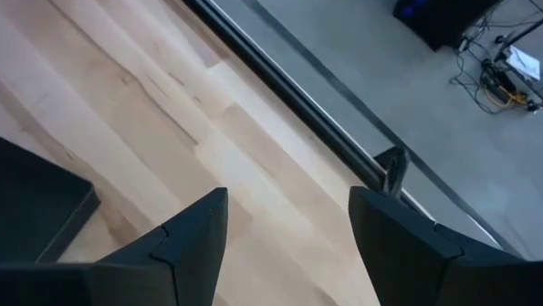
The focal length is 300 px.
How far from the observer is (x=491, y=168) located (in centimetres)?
190.4

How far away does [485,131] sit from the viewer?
2.05 metres

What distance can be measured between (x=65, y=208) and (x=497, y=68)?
2923 millimetres

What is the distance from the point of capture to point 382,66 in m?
1.95

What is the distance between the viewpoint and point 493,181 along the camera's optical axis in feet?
6.08

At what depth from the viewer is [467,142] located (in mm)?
1926

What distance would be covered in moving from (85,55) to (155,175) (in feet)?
0.51

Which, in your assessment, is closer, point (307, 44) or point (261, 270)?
point (261, 270)

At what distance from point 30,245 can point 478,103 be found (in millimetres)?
2612

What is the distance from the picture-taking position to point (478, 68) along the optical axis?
7.792ft

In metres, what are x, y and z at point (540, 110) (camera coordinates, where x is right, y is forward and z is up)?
(2.199, 2.433, 0.350)

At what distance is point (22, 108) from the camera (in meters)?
0.27

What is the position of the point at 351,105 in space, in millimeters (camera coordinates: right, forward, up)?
(457, 1700, 271)

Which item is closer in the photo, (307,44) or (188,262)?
(188,262)

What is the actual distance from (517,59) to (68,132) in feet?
9.82

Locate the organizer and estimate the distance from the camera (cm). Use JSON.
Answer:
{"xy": [26, 195], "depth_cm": 24.0}

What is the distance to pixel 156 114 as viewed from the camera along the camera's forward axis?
0.32 m

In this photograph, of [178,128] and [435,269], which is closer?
[435,269]
